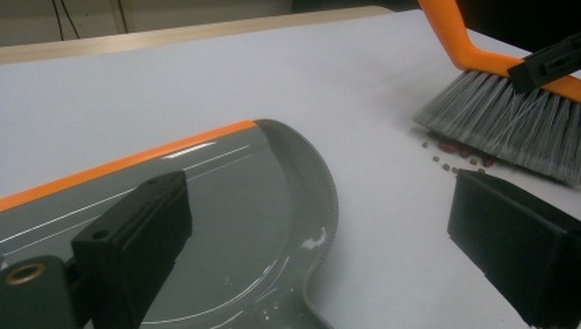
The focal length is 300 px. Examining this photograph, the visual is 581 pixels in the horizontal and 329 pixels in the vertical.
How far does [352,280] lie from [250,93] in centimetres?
20.0

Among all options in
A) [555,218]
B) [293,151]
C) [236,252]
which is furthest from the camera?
[293,151]

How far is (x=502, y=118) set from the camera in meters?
0.247

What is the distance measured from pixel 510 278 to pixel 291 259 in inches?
4.55

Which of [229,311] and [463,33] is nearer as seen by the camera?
[229,311]

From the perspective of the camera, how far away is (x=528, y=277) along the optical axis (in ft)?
0.216

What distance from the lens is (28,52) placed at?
1.091ft

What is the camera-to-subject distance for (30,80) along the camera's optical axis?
26.4 cm

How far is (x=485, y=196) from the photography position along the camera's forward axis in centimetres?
7.7

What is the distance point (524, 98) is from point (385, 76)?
0.504ft

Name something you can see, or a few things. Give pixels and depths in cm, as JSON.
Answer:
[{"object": "bristles", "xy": [507, 124], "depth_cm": 24.7}]

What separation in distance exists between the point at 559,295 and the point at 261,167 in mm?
177

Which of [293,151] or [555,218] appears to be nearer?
[555,218]

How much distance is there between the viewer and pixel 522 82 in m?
0.231

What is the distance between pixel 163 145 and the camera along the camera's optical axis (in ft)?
0.729

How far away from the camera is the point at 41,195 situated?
6.79 inches

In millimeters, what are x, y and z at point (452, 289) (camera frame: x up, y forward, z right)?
(-72, 169, 93)

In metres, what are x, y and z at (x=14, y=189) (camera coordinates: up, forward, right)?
(-0.015, 0.179, -0.168)
